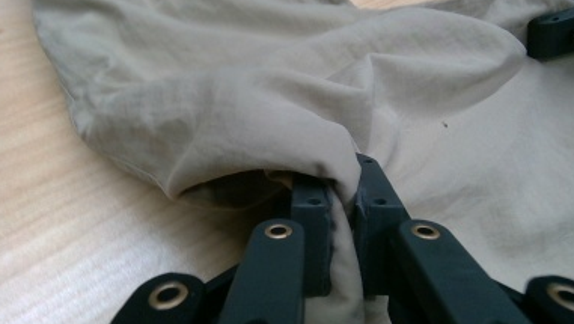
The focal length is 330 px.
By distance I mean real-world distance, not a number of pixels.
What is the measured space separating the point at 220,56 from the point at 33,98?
118mm

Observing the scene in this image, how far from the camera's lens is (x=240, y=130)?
88 millimetres

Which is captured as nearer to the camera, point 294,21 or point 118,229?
point 118,229

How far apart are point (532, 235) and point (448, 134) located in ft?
0.179

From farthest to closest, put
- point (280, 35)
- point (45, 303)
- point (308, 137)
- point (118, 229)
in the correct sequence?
point (280, 35), point (118, 229), point (45, 303), point (308, 137)

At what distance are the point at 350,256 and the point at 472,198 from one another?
0.275 feet

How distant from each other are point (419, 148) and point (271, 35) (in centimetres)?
9.8

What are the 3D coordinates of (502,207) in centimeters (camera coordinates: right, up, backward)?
(9.2, -1.9, -13.6)

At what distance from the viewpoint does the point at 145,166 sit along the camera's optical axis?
0.350ft

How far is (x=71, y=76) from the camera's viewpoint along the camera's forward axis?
0.128 meters

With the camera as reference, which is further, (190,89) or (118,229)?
(118,229)

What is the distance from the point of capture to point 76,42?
140mm

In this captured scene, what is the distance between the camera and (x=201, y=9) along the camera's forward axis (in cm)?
17.5

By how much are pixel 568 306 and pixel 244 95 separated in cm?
8.3

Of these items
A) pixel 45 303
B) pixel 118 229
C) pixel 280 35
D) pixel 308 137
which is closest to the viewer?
pixel 308 137

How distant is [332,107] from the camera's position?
0.113 m

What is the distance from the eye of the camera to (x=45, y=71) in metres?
0.206

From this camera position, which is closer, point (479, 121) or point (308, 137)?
point (308, 137)

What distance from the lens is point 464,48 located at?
0.542 ft

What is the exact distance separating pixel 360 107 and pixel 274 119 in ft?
0.138

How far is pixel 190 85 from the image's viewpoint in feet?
0.328

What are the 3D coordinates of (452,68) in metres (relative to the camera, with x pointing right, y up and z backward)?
(0.082, 0.046, -0.157)

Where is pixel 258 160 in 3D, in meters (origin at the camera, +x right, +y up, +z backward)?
(-0.007, 0.000, -0.086)
